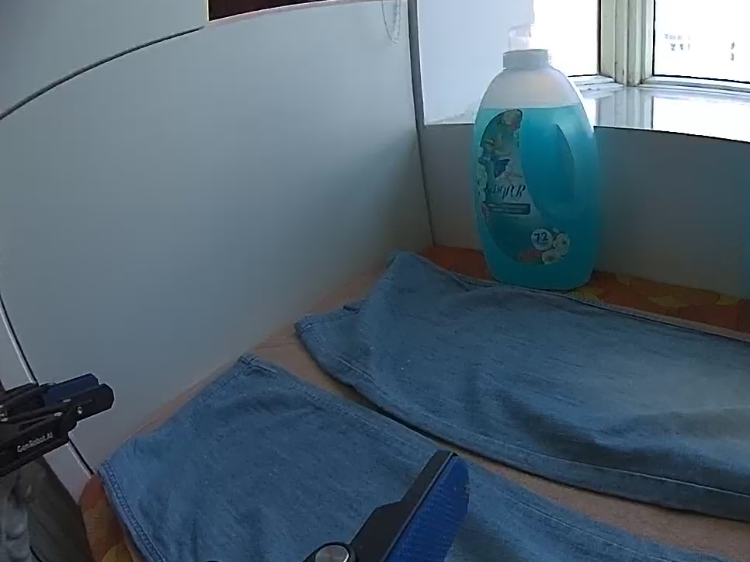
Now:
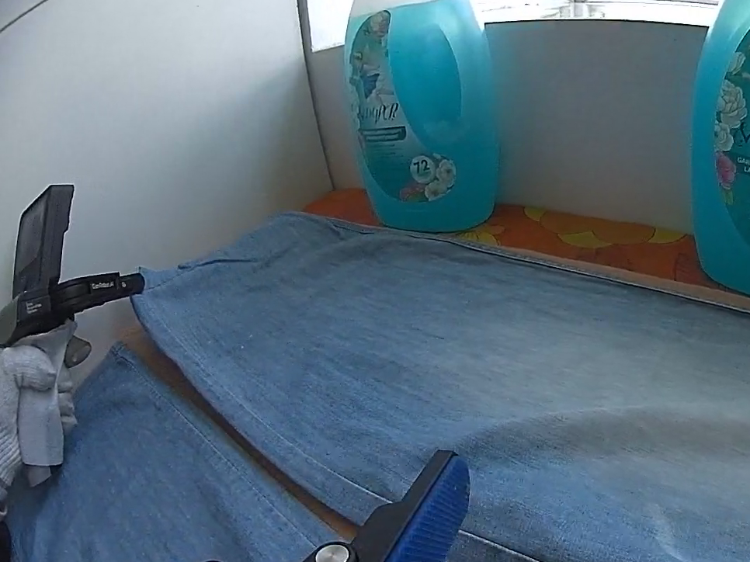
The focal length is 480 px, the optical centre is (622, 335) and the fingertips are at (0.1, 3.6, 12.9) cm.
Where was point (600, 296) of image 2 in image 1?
[690, 341]
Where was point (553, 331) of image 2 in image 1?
[662, 364]
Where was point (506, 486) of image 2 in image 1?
[648, 450]
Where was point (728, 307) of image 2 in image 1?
out of view
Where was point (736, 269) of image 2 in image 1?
out of view
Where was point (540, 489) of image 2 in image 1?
[670, 452]
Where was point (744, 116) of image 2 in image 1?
out of view
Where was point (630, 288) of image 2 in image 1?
[710, 336]
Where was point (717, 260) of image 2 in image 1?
out of view
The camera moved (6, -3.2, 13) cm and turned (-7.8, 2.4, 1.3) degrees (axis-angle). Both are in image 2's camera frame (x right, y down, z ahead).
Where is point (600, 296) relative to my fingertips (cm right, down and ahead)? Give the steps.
Same point in image 1: (690, 341)
Lens distortion: small
With the camera's turn undone = (690, 341) rotated by (7.8, -2.4, -1.3) degrees = (669, 274)
Shift in x = 669 - 600 = 69 px
Pixels from centre = 669 - 622 = 47 px
Depth = (focal length * move right - pixels from centre * move ahead) / shift = (480 * 6 - 47 * 13) / 69 = (2880 - 611) / 69 = 2269 / 69 = 32.9 cm
Right of the camera = (x - centre x) * depth / focal length = (600 - 622) * 32.9 / 480 = -1.5 cm
Down from the camera = (y - centre y) * depth / focal length = (296 - 335) * 32.9 / 480 = -2.7 cm
Offset = (right, down, depth) - fingertips = (-1.5, -2.7, 32.9) - (0.1, 3.6, 12.9) = (-1.6, -6.3, 20.0) cm
Would the fingertips close on that exact spot? no
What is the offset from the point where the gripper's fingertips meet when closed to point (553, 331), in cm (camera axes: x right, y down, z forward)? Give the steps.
Same point in image 1: (662, 364)
Lens distortion: small
With the camera's turn undone = (662, 364) rotated by (7.8, -2.4, -1.3) degrees = (642, 298)
Shift in x = 642 - 553 = 89 px
Pixels from centre = 642 - 622 = 20 px
Depth = (focal length * move right - pixels from centre * move ahead) / shift = (480 * 6 - 20 * 13) / 89 = (2880 - 260) / 89 = 2620 / 89 = 29.4 cm
Right of the camera = (x - centre x) * depth / focal length = (553 - 622) * 29.4 / 480 = -4.2 cm
Down from the camera = (y - centre y) * depth / focal length = (331 - 335) * 29.4 / 480 = -0.2 cm
Offset = (right, down, depth) - fingertips = (-4.2, -0.2, 29.4) - (0.1, 3.6, 12.9) = (-4.3, -3.8, 16.5) cm
Would the fingertips close on that exact spot? no
